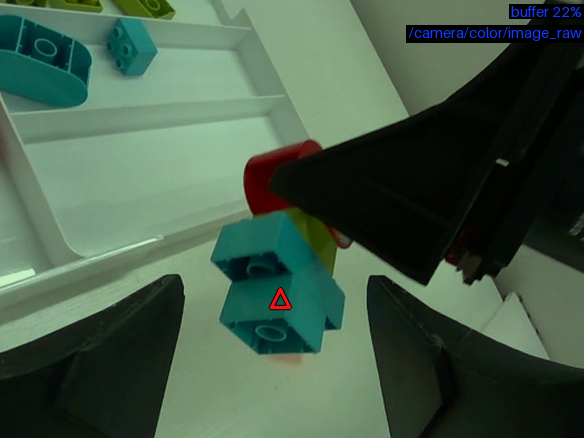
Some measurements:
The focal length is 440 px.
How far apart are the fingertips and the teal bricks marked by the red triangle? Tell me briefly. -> Around 21 mm to the teal bricks marked by the red triangle.
